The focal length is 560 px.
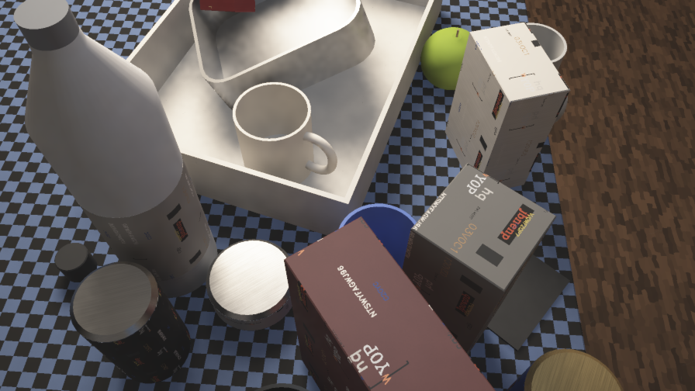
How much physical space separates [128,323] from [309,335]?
13.5 cm

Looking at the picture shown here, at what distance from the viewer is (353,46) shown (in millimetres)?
624

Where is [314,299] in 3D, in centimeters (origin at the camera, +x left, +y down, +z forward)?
(2.0, 6.2, 33.4)

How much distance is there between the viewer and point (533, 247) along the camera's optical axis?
13.89 inches

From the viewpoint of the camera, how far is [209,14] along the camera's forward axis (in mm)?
726

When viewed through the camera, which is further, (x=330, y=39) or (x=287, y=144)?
(x=330, y=39)

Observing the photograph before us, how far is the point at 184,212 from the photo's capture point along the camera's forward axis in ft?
1.547

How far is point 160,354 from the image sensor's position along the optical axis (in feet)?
1.532

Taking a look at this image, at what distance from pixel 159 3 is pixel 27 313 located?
18.43 inches

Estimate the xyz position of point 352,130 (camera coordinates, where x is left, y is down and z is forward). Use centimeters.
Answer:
(-0.6, -7.8, 67.3)

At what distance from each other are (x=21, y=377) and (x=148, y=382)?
0.394 ft

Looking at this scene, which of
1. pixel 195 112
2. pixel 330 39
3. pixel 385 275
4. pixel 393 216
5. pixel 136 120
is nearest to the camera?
pixel 385 275

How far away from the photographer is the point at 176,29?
0.702 m

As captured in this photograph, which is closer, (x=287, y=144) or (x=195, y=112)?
(x=287, y=144)

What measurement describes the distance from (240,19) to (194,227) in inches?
14.02

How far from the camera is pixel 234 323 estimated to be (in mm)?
525

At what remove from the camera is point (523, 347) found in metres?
0.533

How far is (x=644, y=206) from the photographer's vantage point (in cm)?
171.9

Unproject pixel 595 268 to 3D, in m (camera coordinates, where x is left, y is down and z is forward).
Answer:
(-0.709, 0.208, 1.602)

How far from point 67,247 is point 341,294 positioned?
35.1cm

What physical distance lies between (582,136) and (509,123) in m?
1.489

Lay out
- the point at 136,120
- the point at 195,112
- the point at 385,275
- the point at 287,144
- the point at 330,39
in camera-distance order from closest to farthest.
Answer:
1. the point at 385,275
2. the point at 136,120
3. the point at 287,144
4. the point at 330,39
5. the point at 195,112
